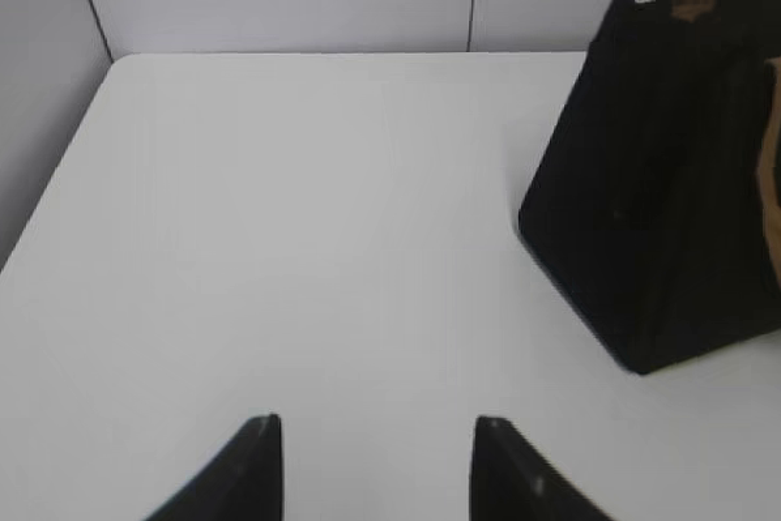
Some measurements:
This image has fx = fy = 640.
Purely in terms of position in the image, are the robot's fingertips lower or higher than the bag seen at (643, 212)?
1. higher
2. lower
2. lower
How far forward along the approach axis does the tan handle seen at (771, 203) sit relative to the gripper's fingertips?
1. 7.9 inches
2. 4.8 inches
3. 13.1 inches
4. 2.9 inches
1. 7.9 inches
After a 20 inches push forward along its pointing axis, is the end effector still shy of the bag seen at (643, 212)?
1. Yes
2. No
2. No
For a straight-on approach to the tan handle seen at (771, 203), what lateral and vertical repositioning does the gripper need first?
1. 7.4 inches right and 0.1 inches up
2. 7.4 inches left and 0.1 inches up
1. 7.4 inches right and 0.1 inches up
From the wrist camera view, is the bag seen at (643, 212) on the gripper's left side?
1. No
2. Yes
1. No
